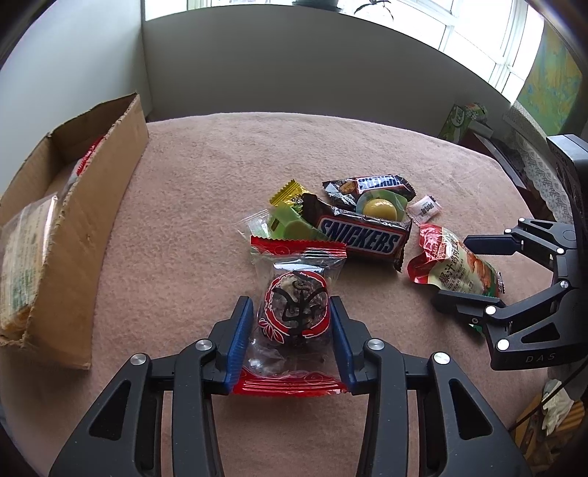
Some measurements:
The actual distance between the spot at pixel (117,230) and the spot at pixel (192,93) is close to 61.9 cm.
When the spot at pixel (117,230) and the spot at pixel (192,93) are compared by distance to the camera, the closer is the spot at pixel (117,230).
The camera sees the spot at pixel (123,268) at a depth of 12.7 cm.
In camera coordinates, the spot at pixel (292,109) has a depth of 64.3 cm.
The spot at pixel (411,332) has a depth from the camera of 12.5 cm.
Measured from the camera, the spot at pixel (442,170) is 24.2 cm away.
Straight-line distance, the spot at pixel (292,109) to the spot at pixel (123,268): 69.8 cm.
